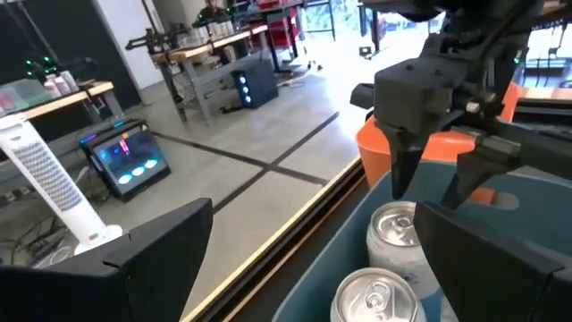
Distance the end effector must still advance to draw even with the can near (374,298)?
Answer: About 6.0 centimetres.
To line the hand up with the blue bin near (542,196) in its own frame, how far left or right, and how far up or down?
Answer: Right: 23.0 centimetres, down: 6.6 centimetres.
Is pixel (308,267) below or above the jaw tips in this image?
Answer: Below.
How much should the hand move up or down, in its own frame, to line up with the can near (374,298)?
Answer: Down: 10.1 centimetres.
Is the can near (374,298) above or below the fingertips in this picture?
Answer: Below.
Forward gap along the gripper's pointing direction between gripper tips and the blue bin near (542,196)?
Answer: About 14.9 centimetres.
